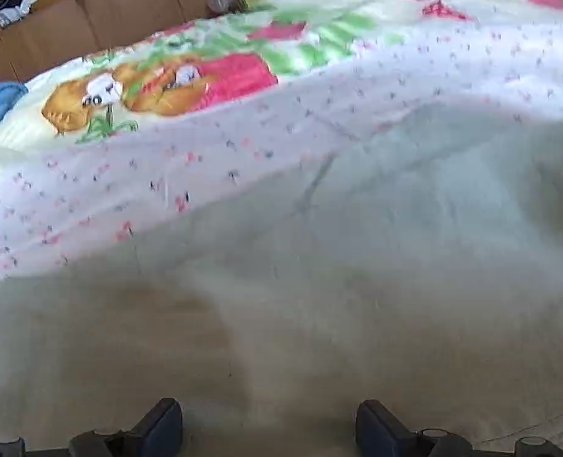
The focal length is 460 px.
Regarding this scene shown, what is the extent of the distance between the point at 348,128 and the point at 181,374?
24.2 centimetres

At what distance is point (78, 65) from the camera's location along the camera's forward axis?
101.2 cm

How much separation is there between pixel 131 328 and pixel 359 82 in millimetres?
344

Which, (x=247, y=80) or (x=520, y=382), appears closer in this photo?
(x=520, y=382)

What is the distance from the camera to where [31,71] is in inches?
74.37

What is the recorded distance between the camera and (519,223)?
213 mm

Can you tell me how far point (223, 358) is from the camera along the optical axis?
0.550 ft

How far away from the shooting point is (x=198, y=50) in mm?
717

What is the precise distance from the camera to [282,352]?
0.170m

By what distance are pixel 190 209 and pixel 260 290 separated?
8.5 centimetres

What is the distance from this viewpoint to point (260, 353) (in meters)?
0.169

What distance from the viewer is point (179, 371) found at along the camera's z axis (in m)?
0.162

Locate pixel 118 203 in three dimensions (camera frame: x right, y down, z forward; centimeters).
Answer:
(-11.7, -2.1, 31.7)

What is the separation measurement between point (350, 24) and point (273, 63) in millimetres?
158

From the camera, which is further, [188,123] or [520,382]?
[188,123]

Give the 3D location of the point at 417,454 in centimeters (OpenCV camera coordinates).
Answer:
(3.2, 5.1, 9.3)

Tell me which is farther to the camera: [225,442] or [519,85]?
[519,85]
